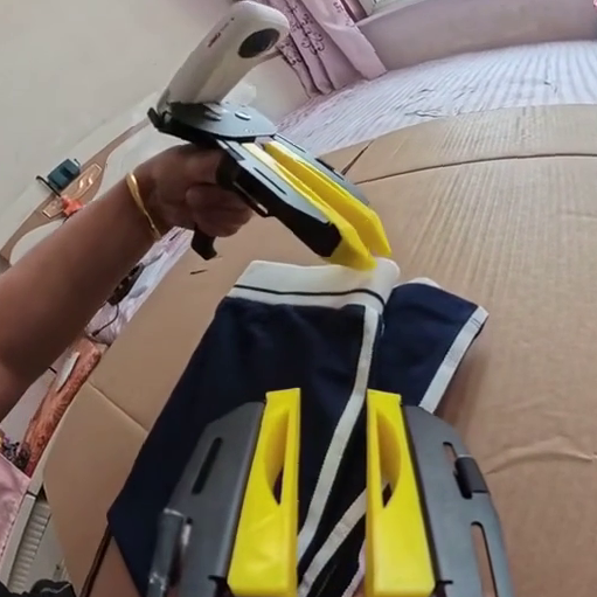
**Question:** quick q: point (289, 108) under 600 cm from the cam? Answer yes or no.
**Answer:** Yes

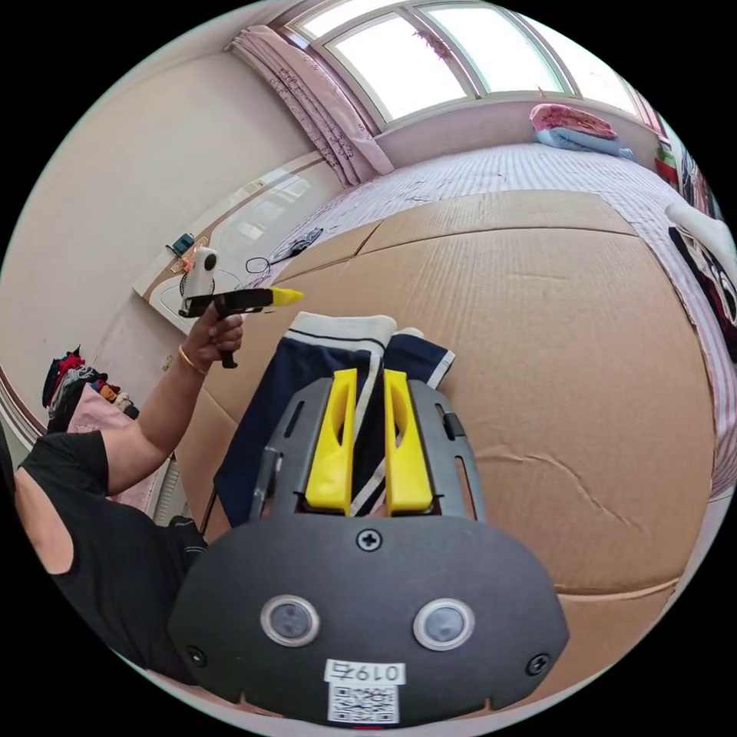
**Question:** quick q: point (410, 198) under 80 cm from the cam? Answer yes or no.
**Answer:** No

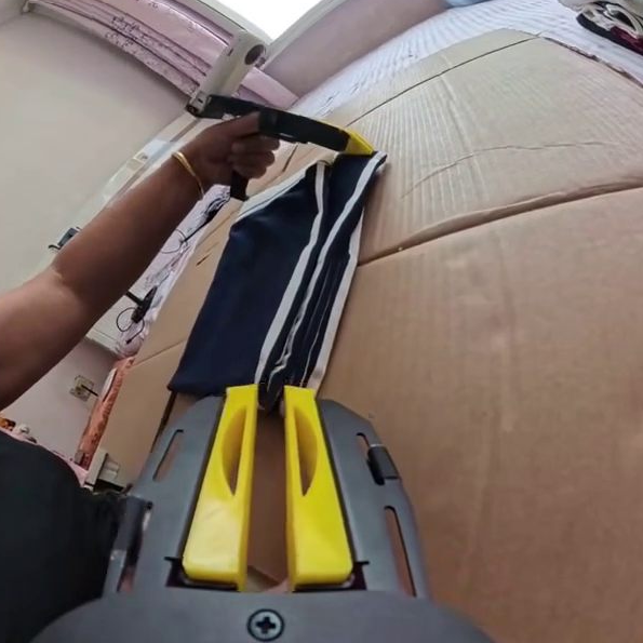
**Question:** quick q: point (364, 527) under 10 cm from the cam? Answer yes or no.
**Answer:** Yes

